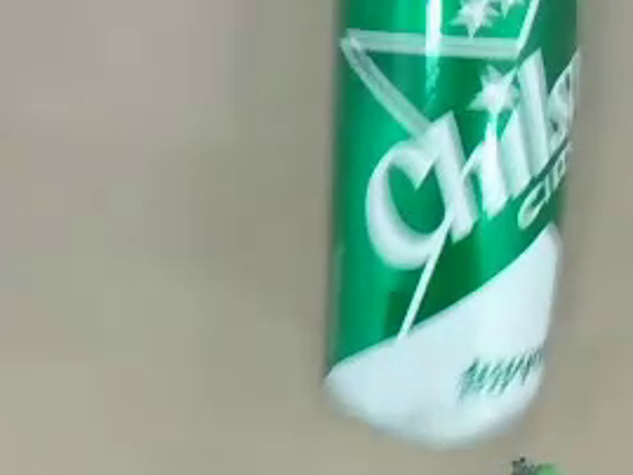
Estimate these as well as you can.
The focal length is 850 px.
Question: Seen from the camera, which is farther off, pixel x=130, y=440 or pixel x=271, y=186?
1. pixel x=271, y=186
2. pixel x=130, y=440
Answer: 2

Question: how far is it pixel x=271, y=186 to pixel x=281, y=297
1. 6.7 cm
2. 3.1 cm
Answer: 2

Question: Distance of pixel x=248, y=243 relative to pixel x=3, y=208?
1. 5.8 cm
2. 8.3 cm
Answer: 2

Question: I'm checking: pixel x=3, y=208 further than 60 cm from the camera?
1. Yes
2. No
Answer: 2

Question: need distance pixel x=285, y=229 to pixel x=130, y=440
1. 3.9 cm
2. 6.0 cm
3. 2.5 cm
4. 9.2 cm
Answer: 4

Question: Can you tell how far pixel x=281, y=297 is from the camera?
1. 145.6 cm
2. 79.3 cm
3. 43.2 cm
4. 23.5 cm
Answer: 4

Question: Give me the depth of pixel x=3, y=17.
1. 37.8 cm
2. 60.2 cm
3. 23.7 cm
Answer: 3

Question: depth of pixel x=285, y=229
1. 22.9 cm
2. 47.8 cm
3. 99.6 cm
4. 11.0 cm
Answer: 1

